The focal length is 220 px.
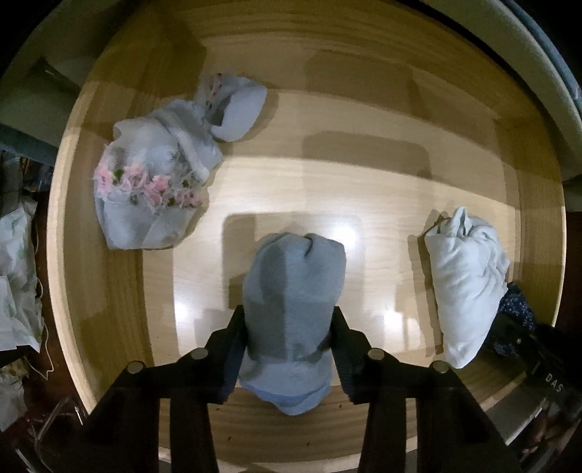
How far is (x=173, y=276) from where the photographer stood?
0.407 ft

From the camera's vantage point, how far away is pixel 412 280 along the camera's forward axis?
0.445 ft

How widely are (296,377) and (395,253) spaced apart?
9.6 cm

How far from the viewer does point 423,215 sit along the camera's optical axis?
0.134 metres

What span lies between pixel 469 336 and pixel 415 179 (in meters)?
0.123

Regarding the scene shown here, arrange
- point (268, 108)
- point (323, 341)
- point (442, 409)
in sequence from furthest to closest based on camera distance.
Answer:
point (268, 108)
point (323, 341)
point (442, 409)

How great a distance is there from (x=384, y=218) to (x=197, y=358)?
5.03 inches

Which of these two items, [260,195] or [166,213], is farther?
[260,195]

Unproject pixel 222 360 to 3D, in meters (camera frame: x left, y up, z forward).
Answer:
(0.024, -0.041, 0.074)

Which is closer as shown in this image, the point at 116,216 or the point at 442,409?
the point at 442,409

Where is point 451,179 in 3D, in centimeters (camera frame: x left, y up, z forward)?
(-12.8, 5.5, 13.4)

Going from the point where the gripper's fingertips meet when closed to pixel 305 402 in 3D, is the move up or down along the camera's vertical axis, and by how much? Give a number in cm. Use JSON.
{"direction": "down", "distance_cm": 4.7}

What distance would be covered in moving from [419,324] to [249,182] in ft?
0.499

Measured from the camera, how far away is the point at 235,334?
91mm

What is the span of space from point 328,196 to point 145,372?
128 millimetres

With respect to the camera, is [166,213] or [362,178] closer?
[166,213]

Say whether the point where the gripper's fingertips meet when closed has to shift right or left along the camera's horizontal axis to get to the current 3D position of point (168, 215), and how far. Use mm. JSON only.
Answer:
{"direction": "left", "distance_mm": 57}

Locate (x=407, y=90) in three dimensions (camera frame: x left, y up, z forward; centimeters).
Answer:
(-9.7, 13.0, 12.7)

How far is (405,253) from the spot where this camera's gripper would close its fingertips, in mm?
85

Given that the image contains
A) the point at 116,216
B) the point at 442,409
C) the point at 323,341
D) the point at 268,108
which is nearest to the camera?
the point at 442,409

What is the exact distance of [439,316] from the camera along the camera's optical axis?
0.136 metres

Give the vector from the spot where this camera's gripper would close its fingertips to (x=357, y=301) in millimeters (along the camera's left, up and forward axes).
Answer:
(-44, 2, 3)

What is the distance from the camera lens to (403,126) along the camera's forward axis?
0.424 ft

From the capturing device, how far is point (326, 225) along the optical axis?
13.0 cm

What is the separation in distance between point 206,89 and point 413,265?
0.171 m

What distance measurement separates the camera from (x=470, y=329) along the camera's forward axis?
0.114 m

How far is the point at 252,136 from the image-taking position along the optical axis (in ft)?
0.404
